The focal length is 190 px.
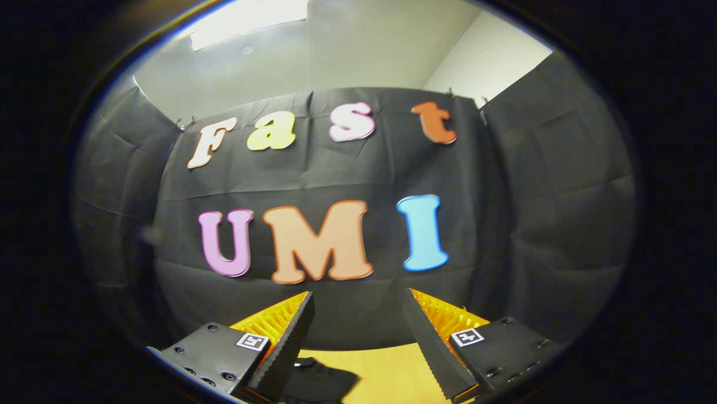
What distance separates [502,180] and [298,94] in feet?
4.07

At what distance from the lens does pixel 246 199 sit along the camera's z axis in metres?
0.65

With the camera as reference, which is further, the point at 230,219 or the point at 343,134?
the point at 343,134

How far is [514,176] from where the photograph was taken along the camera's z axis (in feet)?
2.65

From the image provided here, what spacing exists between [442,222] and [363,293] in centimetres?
44.8

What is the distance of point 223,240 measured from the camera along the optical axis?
0.59 meters

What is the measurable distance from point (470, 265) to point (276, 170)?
0.94 meters

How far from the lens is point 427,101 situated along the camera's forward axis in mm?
912

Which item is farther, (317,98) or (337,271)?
(317,98)

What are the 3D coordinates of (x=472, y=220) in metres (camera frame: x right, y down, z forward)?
(0.508, 0.078, 0.751)

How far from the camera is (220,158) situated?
0.70 meters

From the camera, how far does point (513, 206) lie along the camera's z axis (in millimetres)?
808

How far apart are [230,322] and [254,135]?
37.81 inches

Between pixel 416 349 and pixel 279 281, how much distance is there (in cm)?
64.3

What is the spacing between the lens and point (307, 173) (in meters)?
0.72

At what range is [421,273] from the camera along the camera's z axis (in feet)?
2.23

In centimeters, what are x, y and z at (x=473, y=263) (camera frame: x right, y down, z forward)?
(52.0, 29.5, 71.3)

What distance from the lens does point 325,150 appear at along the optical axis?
77.2 centimetres

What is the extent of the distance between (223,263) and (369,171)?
0.70 metres

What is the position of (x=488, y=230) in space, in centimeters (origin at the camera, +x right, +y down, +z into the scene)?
(62.5, 13.5, 76.3)
